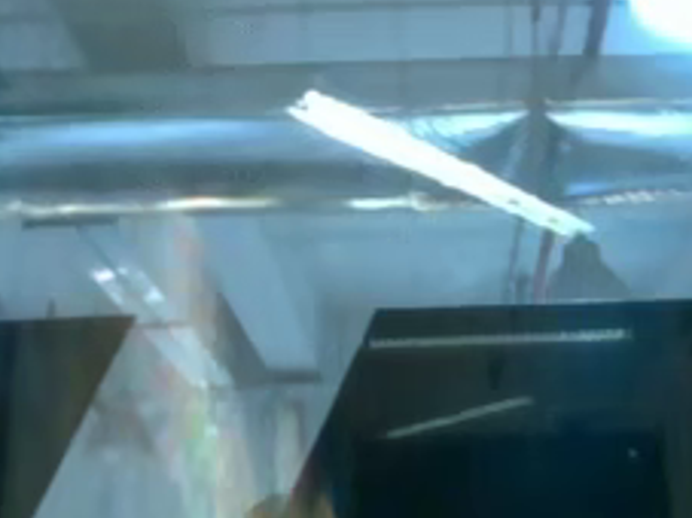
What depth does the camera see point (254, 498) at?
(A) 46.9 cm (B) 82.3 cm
B
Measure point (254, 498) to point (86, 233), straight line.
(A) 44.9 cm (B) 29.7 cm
B
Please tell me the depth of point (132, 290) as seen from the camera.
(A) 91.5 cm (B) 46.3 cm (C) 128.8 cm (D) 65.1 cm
A
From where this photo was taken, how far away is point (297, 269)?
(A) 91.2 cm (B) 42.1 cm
A
